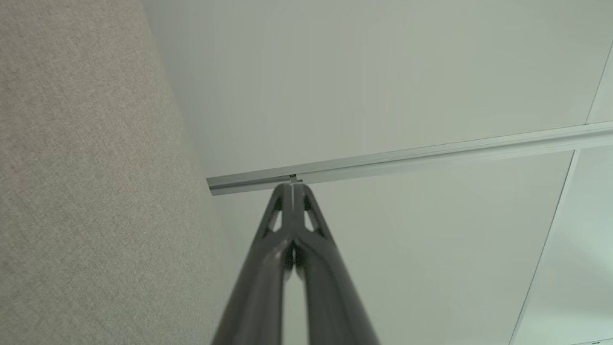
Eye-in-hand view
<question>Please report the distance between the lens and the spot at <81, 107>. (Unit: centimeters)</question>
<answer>Looks like 19.9 centimeters.</answer>
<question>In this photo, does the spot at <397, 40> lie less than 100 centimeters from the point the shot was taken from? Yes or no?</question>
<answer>Yes</answer>
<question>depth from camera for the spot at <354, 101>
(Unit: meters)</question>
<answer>It's 0.651 meters away.</answer>
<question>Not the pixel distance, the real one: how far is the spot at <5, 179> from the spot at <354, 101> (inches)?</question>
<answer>Around 23.3 inches.</answer>
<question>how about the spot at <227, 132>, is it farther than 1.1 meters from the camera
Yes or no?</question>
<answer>No</answer>
